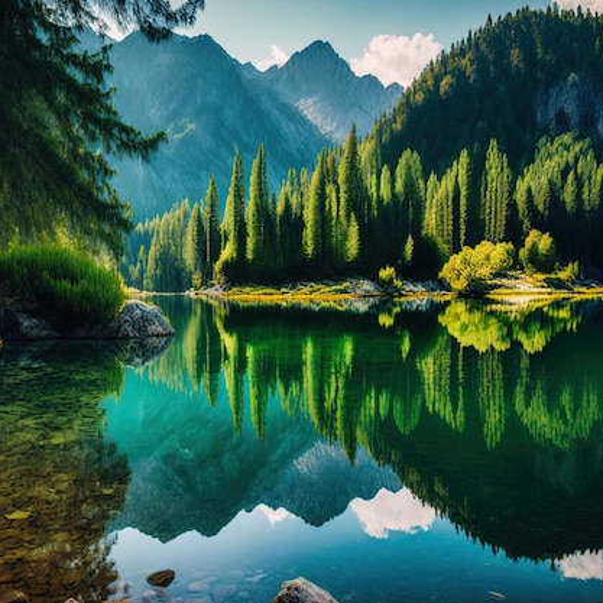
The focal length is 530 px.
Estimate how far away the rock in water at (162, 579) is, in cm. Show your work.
Endpoints: (146, 581), (175, 574)
True span: about 26.4 cm
Span in the image = sqrt((175 - 146)^2 + (581 - 574)^2) = 30 px
Depth = focal length * true span / span in the image = 530 * 26.4 / 30 = 466.4 cm
